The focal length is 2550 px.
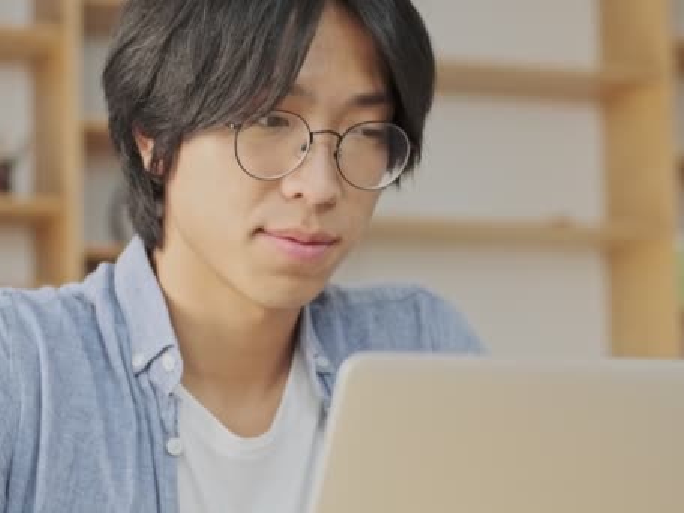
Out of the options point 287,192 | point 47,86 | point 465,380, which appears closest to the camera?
point 465,380

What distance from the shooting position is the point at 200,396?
2521 mm

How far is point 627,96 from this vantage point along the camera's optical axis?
7.51 m

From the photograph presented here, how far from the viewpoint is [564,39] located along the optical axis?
25.0 ft

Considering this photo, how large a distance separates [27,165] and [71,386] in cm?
445

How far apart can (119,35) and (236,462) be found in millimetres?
450

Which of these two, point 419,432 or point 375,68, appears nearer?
point 419,432

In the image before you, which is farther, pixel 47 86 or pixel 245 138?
pixel 47 86

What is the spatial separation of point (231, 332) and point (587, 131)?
521 centimetres

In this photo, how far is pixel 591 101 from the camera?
7676mm

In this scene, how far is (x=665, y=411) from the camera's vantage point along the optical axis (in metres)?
1.69

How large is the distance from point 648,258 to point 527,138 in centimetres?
52

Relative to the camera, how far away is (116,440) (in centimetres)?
235

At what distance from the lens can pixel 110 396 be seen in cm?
239

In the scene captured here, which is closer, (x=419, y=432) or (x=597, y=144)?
(x=419, y=432)

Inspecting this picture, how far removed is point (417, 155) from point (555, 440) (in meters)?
1.00

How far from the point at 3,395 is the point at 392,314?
0.69 m

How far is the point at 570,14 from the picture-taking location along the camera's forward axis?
7646mm

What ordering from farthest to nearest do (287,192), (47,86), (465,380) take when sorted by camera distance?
(47,86), (287,192), (465,380)

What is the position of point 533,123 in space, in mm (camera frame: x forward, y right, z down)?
(7553, 567, -394)

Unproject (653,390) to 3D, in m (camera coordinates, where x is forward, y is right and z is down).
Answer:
(1.68, 0.21, 0.09)

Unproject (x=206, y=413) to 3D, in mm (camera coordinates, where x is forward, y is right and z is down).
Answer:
(2487, -133, 153)

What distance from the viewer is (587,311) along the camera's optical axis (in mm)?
7633
